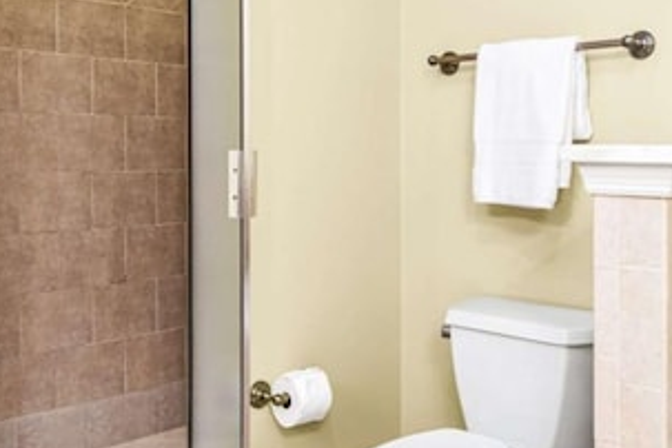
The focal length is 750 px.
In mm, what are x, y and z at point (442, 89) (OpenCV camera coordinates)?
(346, -435, 2369)

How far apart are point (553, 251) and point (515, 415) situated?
1.60ft

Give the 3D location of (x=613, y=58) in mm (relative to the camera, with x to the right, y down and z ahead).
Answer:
(752, -448, 1937)

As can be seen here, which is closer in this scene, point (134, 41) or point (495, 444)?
point (495, 444)

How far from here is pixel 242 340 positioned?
168 cm

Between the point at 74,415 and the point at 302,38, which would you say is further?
the point at 74,415

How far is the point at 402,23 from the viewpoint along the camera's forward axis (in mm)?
2471

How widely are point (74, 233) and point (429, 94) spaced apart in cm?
140

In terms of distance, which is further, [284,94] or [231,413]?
[284,94]

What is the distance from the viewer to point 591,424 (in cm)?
186

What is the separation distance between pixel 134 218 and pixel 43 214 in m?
0.33

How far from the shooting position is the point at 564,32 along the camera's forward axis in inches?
80.3

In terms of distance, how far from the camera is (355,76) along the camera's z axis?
92.2 inches

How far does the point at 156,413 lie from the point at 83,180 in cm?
96

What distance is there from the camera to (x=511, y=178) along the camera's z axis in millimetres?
2039

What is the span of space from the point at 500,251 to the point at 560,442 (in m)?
0.61

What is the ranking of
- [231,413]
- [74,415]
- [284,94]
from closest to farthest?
[231,413] < [284,94] < [74,415]

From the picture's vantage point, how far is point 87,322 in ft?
9.53

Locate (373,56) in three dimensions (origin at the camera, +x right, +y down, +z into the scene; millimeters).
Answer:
(126, -545, 2393)

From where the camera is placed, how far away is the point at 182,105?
3088 mm

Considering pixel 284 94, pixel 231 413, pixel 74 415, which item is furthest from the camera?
pixel 74 415

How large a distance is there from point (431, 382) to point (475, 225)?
1.79 feet

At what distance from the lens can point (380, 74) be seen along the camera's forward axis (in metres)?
2.42
